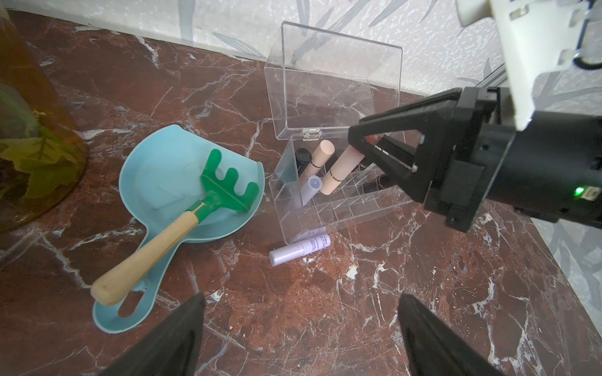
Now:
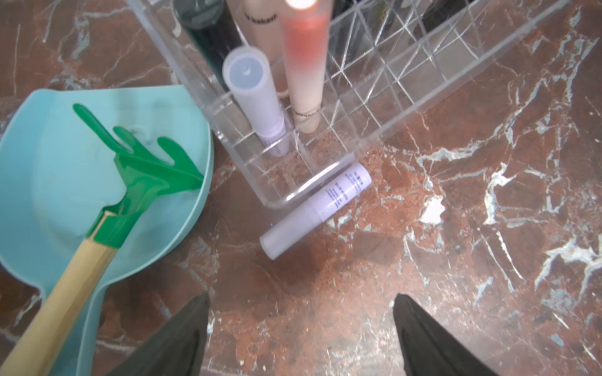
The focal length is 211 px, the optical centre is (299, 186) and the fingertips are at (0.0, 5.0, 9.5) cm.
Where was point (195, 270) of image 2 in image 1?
[222, 258]
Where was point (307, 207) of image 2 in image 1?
[299, 244]
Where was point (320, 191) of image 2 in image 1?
[307, 239]
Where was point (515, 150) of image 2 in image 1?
[388, 257]
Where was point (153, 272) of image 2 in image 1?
[194, 250]
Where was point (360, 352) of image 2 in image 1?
[303, 340]
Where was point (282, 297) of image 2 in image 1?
[268, 292]
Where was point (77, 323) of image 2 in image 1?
[166, 254]
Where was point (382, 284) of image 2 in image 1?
[322, 302]
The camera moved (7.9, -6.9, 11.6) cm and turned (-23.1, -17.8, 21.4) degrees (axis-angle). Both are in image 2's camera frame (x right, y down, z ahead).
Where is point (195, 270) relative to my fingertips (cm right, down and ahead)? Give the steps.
In image 1: (222, 258)
Lens distortion: small
Corrected for the turn = (222, 258) rotated by (23.1, 17.8, -21.4) degrees = (305, 179)
Shift in x = 305 - 195 = 110 px
Pixels from centre = 305 - 299 = 6 px
Depth = (focal length · move right - pixels from centre · move ahead) / shift = (211 · 7.9 - 6 · 11.6) / 110 = (1666.9 - 69.6) / 110 = 1597.3 / 110 = 14.5 cm
Right of the camera ≈ -7.2 cm
Down from the camera ≈ 5.4 cm
Offset = (right, down, depth) - fingertips = (-7.2, 5.4, 14.5) - (0.0, 5.0, 9.5) = (-7.2, 0.4, 5.0) cm
Is that point where the fingertips would close? no
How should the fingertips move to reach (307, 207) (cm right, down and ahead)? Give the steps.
In image 1: (299, 244)
Lens distortion: small
Corrected for the turn = (299, 244) rotated by (23.1, 17.8, -21.4) degrees = (371, 143)
Shift in x = 371 - 307 = 64 px
Pixels from centre = 371 - 299 = 72 px
Depth = (focal length · move right - pixels from centre · move ahead) / shift = (211 · 7.9 - 72 · 11.6) / 64 = (1666.9 - 835.2) / 64 = 831.7 / 64 = 13.0 cm
Right of the camera = (x - centre x) · depth / focal length = (307 - 299) · 13.0 / 211 = 0.5 cm
Down from the camera = (y - centre y) · depth / focal length = (207 - 186) · 13.0 / 211 = 1.3 cm
Offset = (right, down, depth) - fingertips = (0.5, 1.3, 13.0) - (0.0, 5.0, 9.5) = (0.5, -3.7, 3.5) cm
Is that point where the fingertips would close? no
